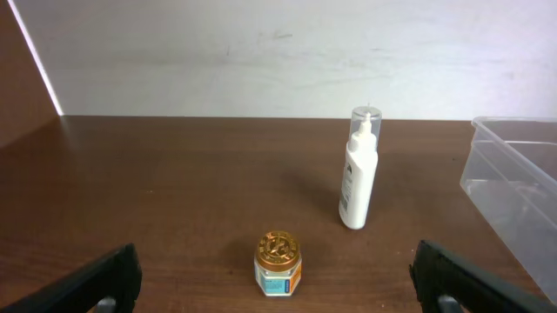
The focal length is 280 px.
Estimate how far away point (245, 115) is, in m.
0.644
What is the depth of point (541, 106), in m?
0.589
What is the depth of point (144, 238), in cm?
33.3
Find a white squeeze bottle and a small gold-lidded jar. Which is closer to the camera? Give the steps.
White squeeze bottle: at (360, 166), depth ~ 29.6 cm
Small gold-lidded jar: at (277, 260), depth ~ 24.9 cm
Depths: 24.9 < 29.6
Closer to the camera: small gold-lidded jar
